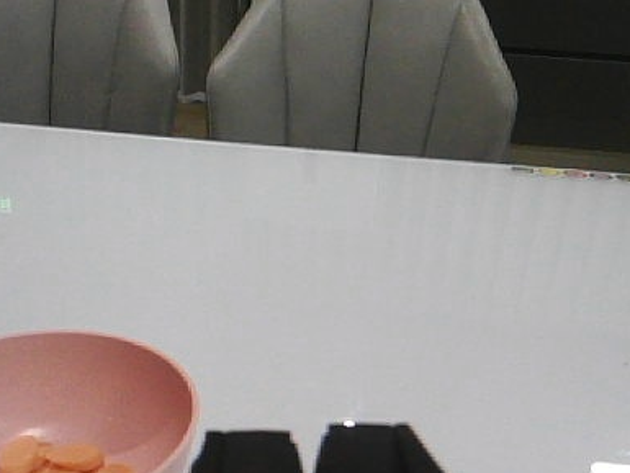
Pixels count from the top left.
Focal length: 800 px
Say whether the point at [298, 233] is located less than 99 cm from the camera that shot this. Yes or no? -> yes
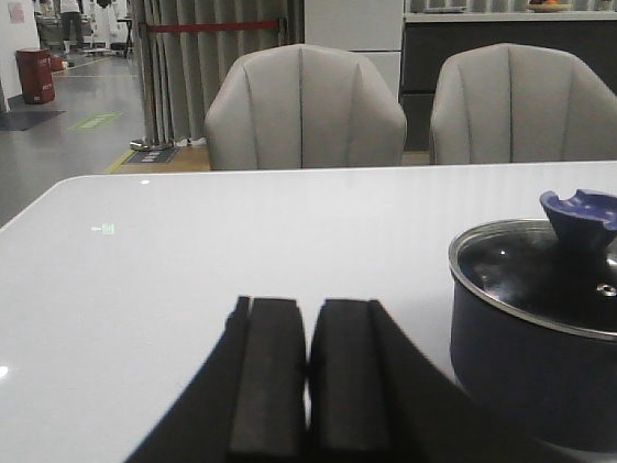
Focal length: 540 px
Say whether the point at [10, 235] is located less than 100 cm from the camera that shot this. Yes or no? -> yes
